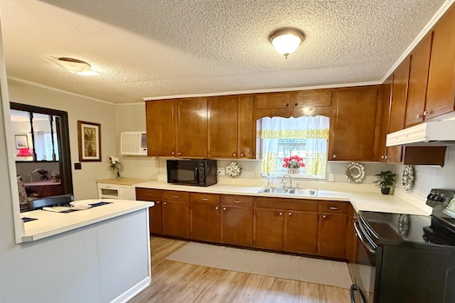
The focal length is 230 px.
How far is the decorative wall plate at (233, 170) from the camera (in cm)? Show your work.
Edge pixels: (225, 169), (242, 169)
True span ≈ 29.2 cm
Span in the image = 242 - 225 = 17 px
Distance = focal length · true span / span in the image = 230 · 29.2 / 17 = 395.1 cm
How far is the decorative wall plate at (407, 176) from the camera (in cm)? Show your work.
Edge pixels: (407, 164), (407, 191)
True span ≈ 30.0 cm
Span in the image = 191 - 164 = 27 px
Distance = focal length · true span / span in the image = 230 · 30.0 / 27 = 255.6 cm
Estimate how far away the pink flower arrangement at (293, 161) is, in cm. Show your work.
Edge pixels: (282, 162), (304, 162)
True span ≈ 32.3 cm
Span in the image = 304 - 282 = 22 px
Distance = focal length · true span / span in the image = 230 · 32.3 / 22 = 337.7 cm
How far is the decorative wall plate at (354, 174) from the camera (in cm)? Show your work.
Edge pixels: (355, 161), (355, 183)
True span ≈ 30.8 cm
Span in the image = 183 - 161 = 22 px
Distance = focal length · true span / span in the image = 230 · 30.8 / 22 = 322.0 cm
